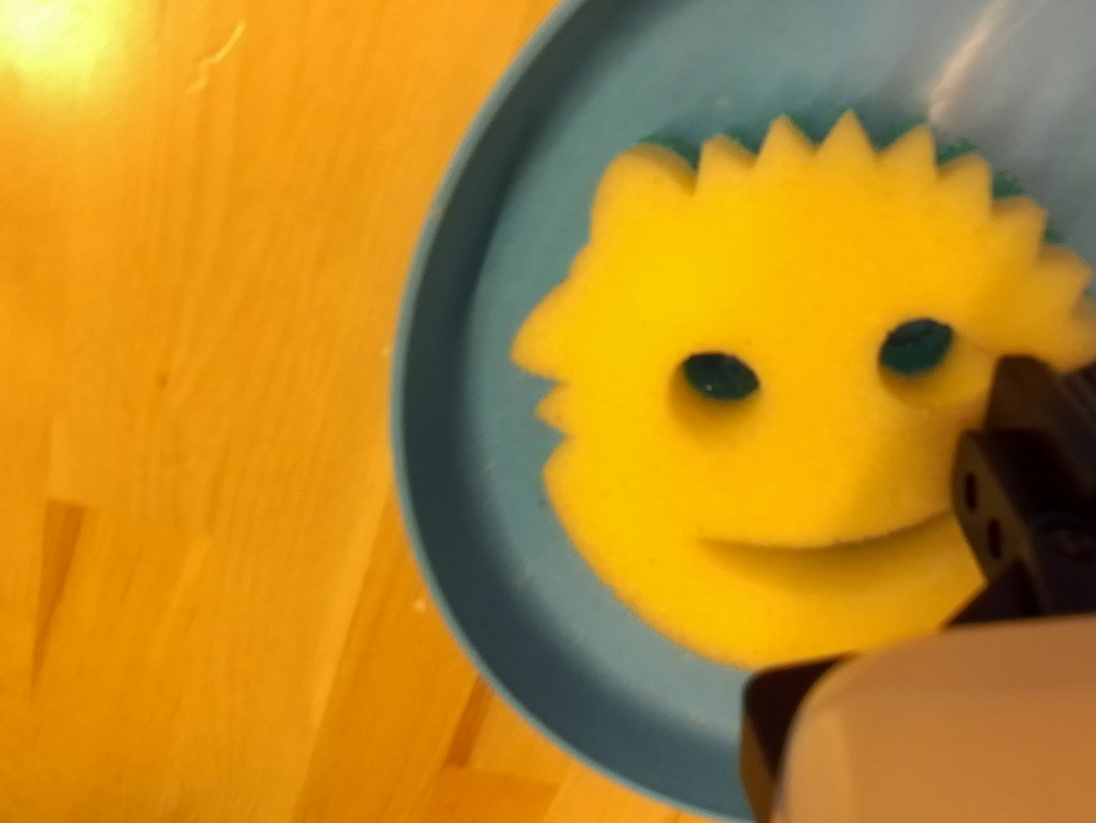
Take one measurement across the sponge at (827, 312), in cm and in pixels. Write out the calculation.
Physical span ≈ 9.9 cm
Opposite edges: (660, 631), (925, 128)
Span in pixels = √((925 − 660)² + (631 − 128)²) = 569 px
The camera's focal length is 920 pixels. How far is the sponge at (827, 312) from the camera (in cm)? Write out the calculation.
Depth = focal length × physical span ÷ span in pixels = 920 × 9.9 ÷ 569 = 16.0 cm
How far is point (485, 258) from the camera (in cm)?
18.2
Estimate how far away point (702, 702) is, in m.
0.252
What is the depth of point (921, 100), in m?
0.176
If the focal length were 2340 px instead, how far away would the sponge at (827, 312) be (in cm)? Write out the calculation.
Depth = focal length × physical span ÷ span in pixels = 2340 × 9.9 ÷ 569 = 40.7 cm
